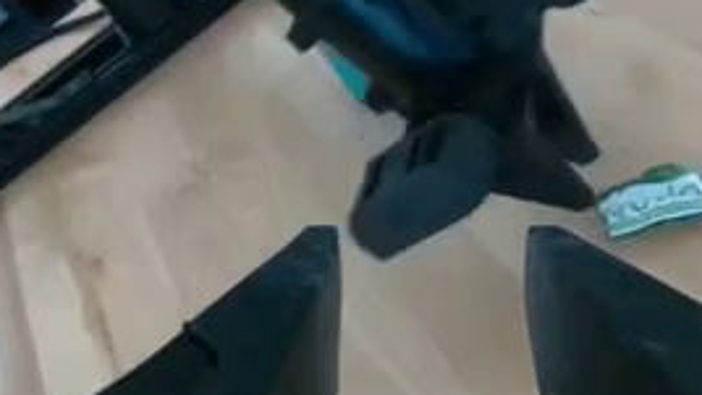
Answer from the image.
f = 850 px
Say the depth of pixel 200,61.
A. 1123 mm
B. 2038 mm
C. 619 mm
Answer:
C. 619 mm
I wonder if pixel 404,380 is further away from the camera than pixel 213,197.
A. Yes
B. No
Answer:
B. No
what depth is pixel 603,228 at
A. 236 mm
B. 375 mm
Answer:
B. 375 mm
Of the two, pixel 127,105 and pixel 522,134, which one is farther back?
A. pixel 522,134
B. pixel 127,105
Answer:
B. pixel 127,105
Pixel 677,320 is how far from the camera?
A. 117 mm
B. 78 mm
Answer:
B. 78 mm
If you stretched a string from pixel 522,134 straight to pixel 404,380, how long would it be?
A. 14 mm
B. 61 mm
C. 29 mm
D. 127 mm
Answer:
D. 127 mm
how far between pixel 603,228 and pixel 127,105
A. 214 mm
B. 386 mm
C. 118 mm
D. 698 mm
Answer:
B. 386 mm
